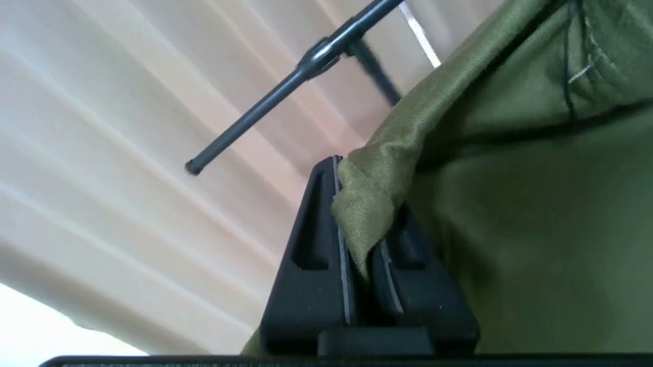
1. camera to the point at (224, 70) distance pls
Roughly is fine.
0.64 metres
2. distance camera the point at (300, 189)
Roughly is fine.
0.82 metres
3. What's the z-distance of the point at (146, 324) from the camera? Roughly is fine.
1.14 metres
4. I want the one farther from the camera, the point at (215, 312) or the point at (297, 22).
the point at (215, 312)
